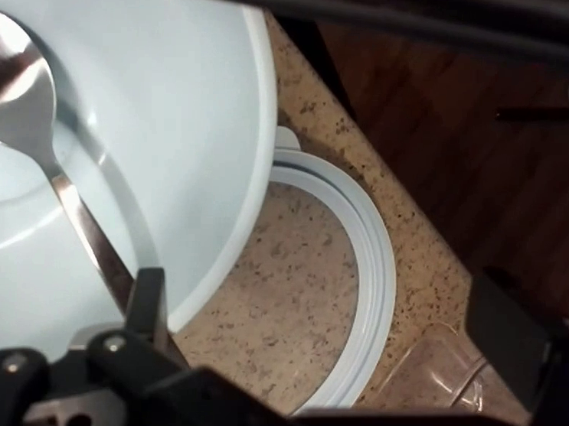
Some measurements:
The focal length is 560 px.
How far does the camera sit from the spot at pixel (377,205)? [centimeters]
I'd say 35.0 cm.
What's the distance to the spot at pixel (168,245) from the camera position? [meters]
Somewhere near 0.214 m.
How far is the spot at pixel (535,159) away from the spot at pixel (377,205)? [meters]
Roughly 1.638 m.
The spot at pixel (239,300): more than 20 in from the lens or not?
No
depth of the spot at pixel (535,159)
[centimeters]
Close to 182.3 cm.
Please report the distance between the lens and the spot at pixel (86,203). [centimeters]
23.5 cm or so.
